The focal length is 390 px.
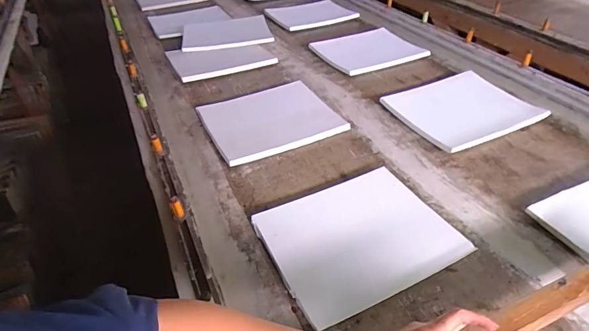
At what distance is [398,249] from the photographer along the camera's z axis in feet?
1.82

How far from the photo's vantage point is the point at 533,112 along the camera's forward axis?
0.84 m

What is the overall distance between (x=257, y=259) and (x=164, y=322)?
9.56 inches

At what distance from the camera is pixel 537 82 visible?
0.94 meters

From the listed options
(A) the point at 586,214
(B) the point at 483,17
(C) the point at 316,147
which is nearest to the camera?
(A) the point at 586,214

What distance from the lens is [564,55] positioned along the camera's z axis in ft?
4.16

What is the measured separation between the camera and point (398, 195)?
2.131 feet

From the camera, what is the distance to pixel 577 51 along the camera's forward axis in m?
1.25

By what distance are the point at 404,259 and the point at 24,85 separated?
6.088ft

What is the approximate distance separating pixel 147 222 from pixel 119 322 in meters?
1.45

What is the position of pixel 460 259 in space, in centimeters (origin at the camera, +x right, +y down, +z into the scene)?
(23.4, 13.3, 55.5)

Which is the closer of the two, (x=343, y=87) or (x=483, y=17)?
(x=343, y=87)

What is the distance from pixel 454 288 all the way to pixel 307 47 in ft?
2.74

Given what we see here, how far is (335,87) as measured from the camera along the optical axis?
981mm

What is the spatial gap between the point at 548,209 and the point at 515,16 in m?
1.10

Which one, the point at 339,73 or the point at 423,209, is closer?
the point at 423,209

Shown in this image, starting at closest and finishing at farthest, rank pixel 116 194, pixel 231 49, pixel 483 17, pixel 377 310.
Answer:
pixel 377 310 → pixel 231 49 → pixel 483 17 → pixel 116 194

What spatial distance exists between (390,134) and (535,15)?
3.497 feet

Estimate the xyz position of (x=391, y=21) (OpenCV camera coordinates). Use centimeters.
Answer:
(32.2, -47.9, 130.6)

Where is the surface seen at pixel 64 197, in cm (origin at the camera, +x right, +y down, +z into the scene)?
(-93.7, 13.1, 159.9)

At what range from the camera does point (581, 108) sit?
0.86 metres

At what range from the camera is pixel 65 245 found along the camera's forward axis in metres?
1.53

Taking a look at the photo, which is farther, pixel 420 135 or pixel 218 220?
pixel 420 135
